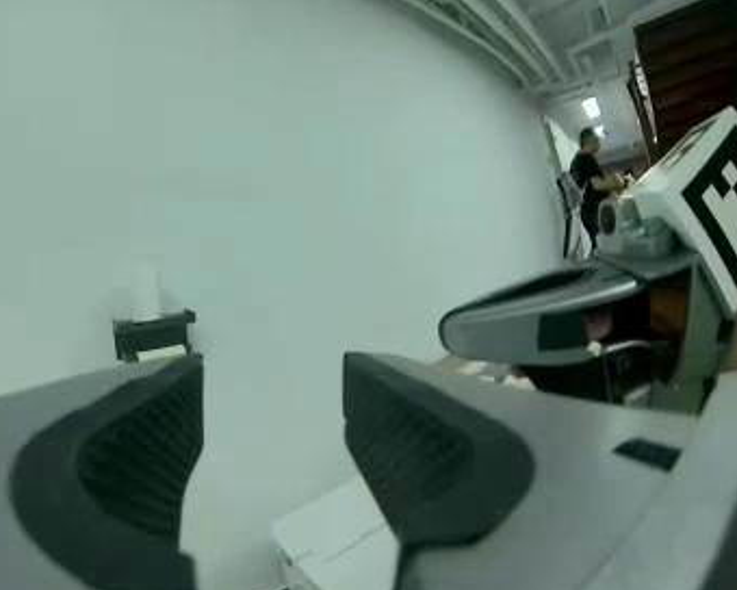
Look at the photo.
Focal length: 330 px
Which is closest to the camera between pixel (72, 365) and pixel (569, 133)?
pixel (72, 365)

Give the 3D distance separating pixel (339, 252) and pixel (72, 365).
~77.5cm

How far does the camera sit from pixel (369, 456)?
~11.6cm

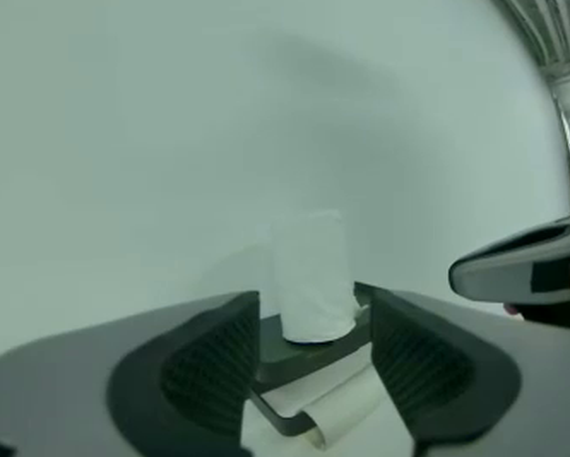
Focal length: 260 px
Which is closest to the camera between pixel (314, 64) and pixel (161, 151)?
pixel (161, 151)

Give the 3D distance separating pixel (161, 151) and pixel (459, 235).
~52.5cm

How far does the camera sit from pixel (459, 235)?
~45.6cm

